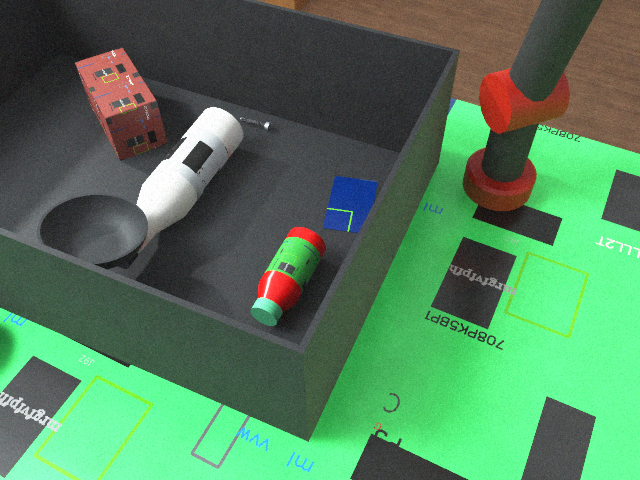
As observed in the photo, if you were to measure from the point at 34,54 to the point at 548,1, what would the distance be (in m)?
0.714

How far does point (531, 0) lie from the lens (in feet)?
8.707

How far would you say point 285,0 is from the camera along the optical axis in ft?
8.431

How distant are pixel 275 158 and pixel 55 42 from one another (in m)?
0.407

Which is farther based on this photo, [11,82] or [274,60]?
[11,82]

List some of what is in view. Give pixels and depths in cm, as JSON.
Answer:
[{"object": "bowl", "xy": [95, 228], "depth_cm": 69.7}]

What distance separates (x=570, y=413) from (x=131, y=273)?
1.574 feet

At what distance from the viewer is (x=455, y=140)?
854mm

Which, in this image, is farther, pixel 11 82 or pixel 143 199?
pixel 11 82

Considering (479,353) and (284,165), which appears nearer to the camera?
(479,353)

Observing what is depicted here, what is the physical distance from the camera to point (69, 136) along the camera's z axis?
862mm

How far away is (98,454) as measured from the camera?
598 mm

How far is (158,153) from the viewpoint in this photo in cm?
84.0

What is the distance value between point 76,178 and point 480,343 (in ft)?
1.733

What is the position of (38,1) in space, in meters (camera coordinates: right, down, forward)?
(-0.395, -0.335, 0.906)

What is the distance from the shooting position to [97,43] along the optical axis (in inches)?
36.46

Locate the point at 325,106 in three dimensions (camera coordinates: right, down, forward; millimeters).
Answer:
(7, -172, 831)

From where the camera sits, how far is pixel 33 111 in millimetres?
894
